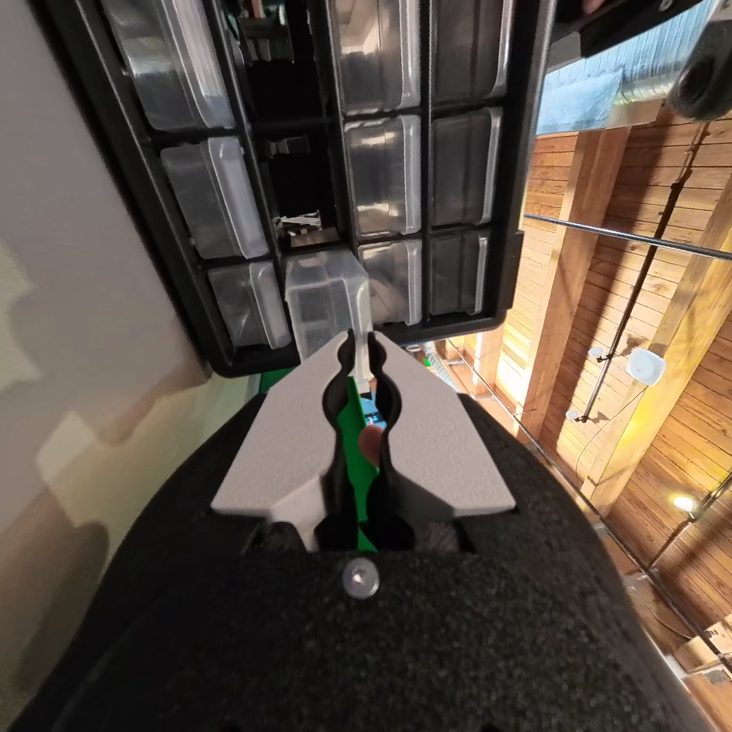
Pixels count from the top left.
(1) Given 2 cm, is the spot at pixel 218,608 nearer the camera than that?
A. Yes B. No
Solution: B
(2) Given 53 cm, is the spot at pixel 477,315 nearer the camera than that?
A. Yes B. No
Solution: A
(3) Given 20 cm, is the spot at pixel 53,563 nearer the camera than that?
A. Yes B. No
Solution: A
